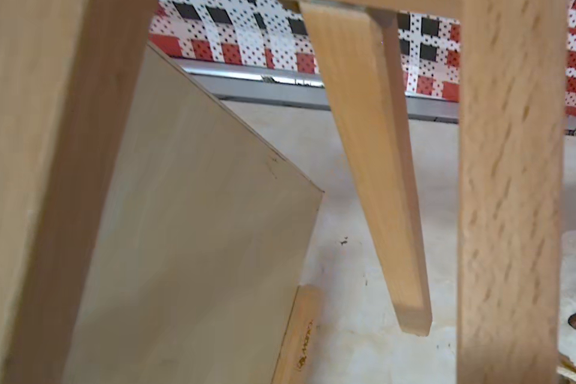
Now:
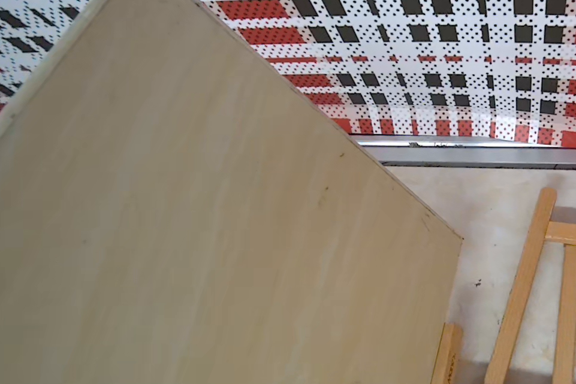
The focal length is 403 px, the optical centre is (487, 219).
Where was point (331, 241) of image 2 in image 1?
[122, 175]
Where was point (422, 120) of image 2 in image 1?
[278, 51]
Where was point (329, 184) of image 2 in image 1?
hidden
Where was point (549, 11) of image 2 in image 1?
out of view
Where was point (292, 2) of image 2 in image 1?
out of view
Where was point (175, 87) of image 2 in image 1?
out of view
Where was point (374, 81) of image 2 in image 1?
out of view
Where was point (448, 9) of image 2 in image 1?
out of view
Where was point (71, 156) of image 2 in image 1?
out of view
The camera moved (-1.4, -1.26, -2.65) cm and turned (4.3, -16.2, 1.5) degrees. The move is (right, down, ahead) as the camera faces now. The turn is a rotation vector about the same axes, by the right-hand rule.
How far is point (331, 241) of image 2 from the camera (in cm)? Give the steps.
In image 1: (122, 175)
Lens distortion: small
Corrected for the turn = (122, 175) rotated by (-4.3, 16.2, -1.5) degrees = (291, 217)
Parallax in x = 291 - 331 = -40 px
Pixels from centre = 291 - 487 = -196 px
Depth = (focal length × move right - pixels from centre × move ahead) / parallax = (403 × (-1.4) - (-196) × (-2.65)) / (-40) = (-564.2 - 519.4) / (-40) = -1083.6 / (-40) = 27.1 cm
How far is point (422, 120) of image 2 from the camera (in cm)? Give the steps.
In image 1: (278, 51)
Lens distortion: small, but non-square pixels can throw off triangulation
Depth ≈ 55.7 cm
